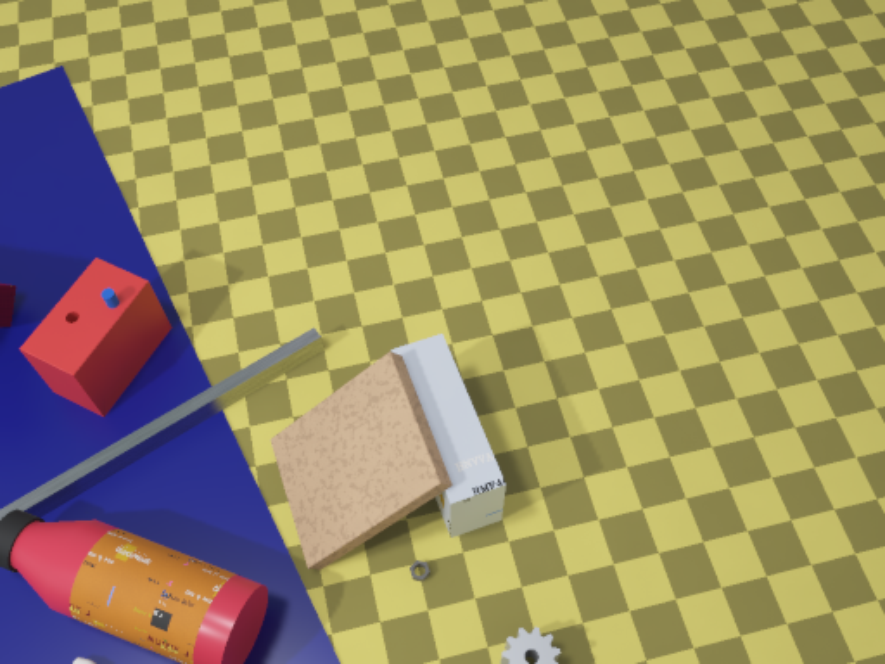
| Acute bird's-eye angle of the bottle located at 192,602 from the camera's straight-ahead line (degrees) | 68 degrees |
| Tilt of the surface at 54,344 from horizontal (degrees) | 0 degrees |
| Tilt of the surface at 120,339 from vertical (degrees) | 0 degrees |
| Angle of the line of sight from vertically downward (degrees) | 31 degrees |
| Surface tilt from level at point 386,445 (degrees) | 36 degrees |
